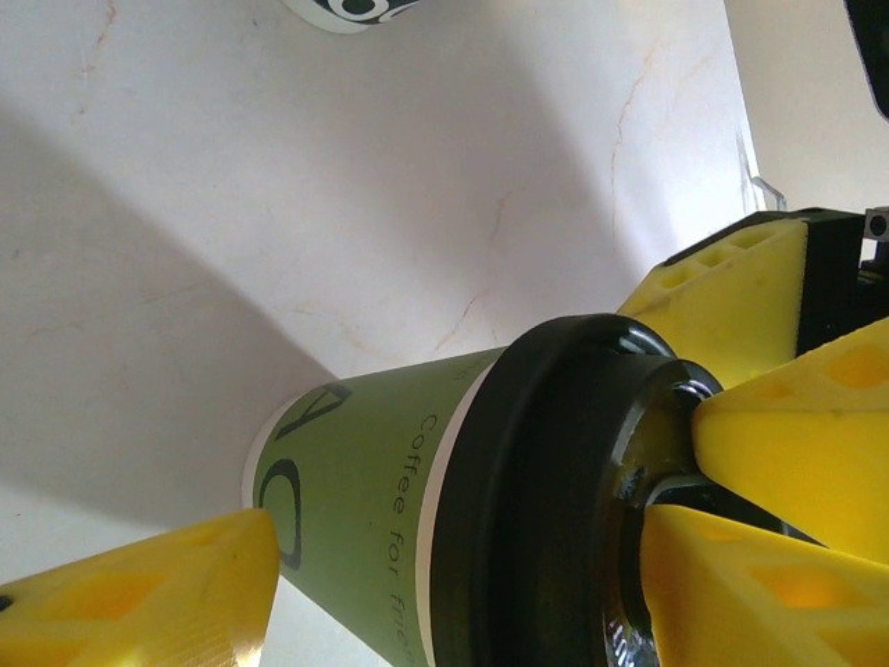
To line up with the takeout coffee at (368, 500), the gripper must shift left.
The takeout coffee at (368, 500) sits 11 cm from the camera.
